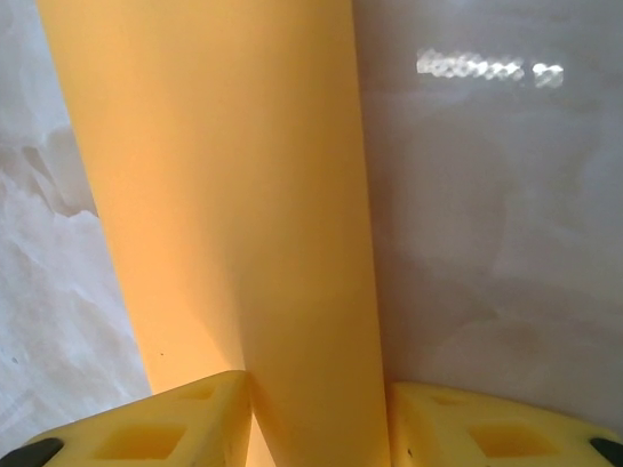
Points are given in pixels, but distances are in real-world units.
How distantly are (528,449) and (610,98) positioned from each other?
52 mm

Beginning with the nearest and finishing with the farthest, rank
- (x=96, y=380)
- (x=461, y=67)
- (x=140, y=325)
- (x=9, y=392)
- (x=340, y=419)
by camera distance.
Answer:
1. (x=461, y=67)
2. (x=340, y=419)
3. (x=140, y=325)
4. (x=96, y=380)
5. (x=9, y=392)

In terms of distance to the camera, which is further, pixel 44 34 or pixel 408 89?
pixel 44 34

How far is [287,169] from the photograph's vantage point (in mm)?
69

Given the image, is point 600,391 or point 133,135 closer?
point 600,391

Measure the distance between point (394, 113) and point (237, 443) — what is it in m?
0.065

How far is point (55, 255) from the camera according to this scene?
139mm

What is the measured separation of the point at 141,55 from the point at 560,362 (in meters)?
0.084

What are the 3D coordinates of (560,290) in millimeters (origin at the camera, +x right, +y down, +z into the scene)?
(34, 8, 59)

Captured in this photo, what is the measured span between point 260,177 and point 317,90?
0.055 ft

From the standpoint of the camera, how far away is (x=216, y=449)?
7.0 cm

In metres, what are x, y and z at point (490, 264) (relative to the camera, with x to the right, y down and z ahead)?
(0.026, 0.004, 0.063)

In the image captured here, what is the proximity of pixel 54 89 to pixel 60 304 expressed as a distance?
0.076 metres

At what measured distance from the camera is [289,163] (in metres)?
0.068

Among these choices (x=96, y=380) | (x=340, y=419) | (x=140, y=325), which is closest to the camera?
(x=340, y=419)

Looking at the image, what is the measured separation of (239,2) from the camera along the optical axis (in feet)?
0.203

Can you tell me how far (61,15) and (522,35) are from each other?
0.085 m

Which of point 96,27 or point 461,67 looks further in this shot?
point 96,27

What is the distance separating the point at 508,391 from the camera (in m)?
0.070

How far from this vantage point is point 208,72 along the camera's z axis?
0.231 feet

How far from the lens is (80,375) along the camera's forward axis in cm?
16.3

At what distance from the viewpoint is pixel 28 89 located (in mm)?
113

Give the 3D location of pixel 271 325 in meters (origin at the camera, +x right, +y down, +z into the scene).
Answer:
(-0.007, 0.016, 0.081)
